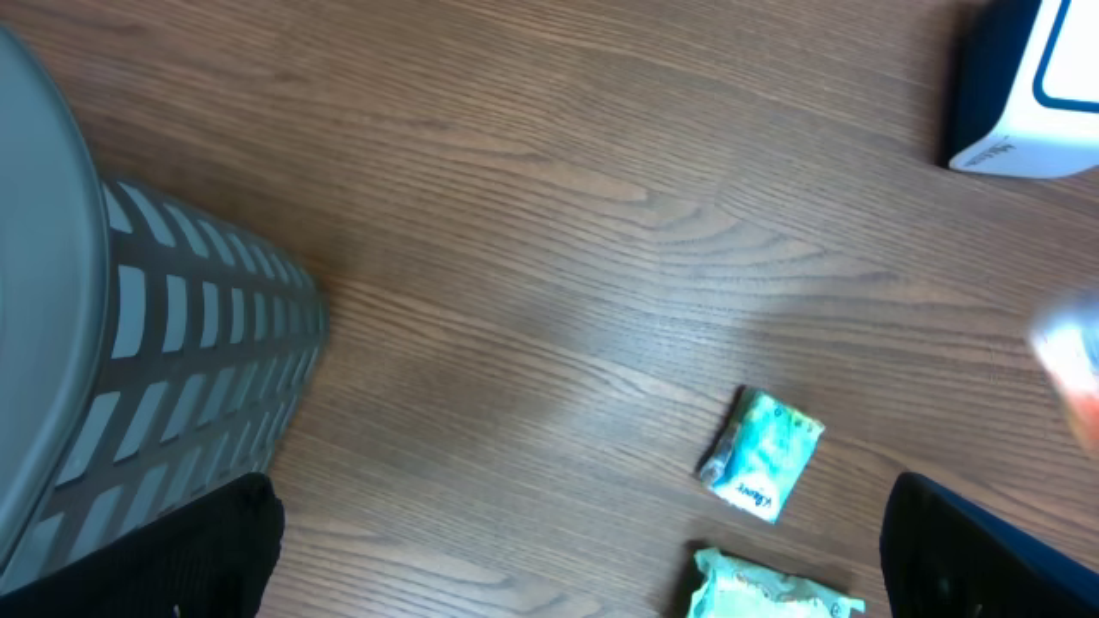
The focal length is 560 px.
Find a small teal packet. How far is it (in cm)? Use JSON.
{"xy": [749, 472], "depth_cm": 35.5}
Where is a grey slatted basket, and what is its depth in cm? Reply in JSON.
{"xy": [155, 383], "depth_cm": 17.7}
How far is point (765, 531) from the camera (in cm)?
38.5
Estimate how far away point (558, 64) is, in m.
0.389
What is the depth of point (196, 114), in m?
0.384
